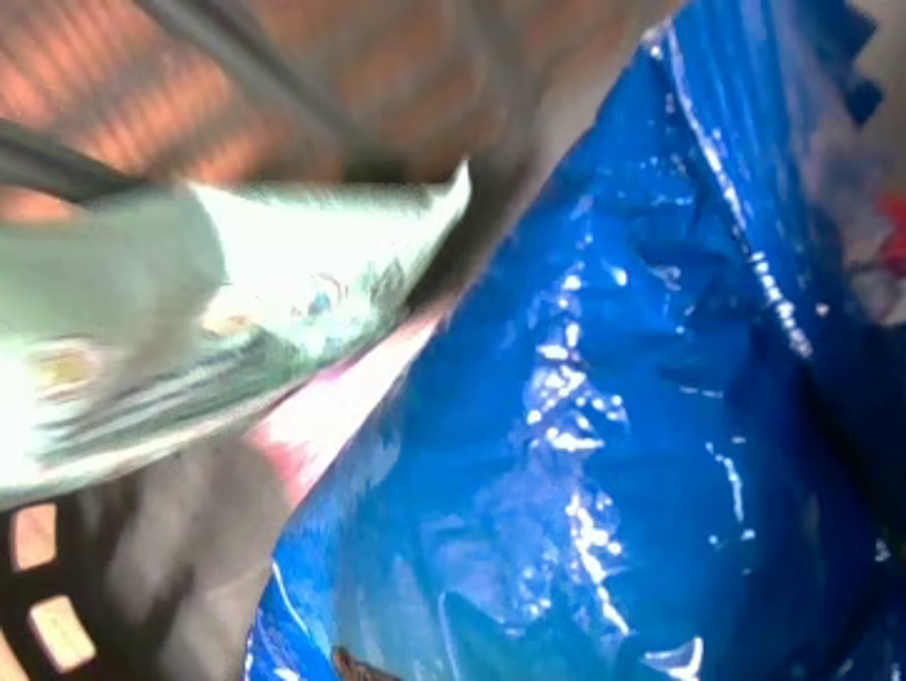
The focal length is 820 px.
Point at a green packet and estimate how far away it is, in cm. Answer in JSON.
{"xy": [8, 361], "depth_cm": 12.2}
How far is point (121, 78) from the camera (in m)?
0.121
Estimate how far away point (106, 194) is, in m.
0.143
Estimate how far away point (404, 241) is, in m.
0.178
